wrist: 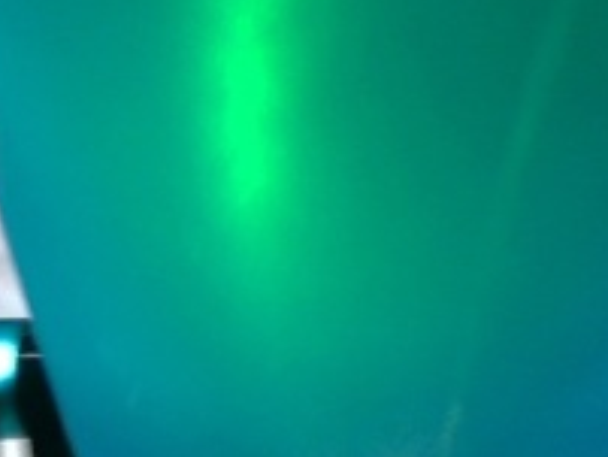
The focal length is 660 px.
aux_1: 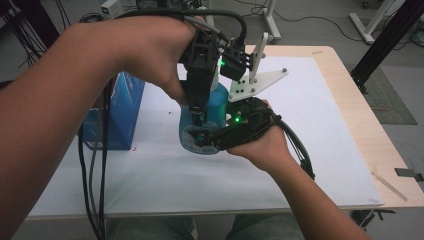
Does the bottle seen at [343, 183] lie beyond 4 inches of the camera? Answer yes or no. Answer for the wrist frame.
No
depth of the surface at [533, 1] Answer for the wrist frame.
Looks like 1.5 inches.
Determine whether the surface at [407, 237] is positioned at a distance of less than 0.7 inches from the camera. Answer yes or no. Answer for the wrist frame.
No
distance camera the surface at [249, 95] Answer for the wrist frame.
1.6 inches or so.
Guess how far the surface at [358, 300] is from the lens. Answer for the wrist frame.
Looks like 1.8 inches.
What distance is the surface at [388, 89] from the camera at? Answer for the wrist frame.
The surface at [388, 89] sits about 1.6 inches away.
